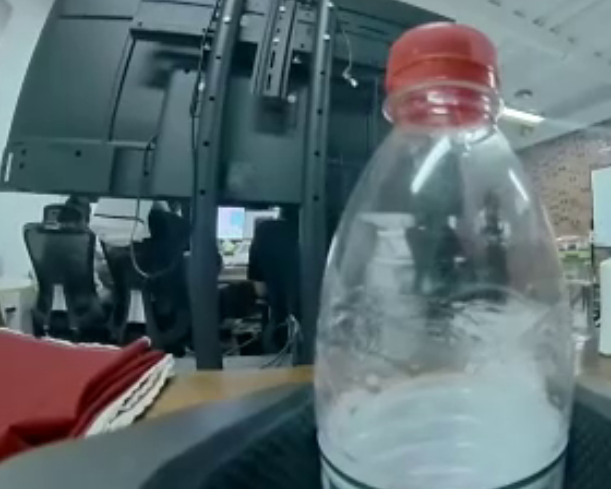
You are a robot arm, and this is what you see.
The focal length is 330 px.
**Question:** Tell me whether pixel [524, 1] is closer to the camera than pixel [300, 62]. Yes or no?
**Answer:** No.

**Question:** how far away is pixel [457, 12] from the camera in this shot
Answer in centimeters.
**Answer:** 211.8 cm.

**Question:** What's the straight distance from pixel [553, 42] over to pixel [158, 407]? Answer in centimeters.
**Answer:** 376.8 cm.

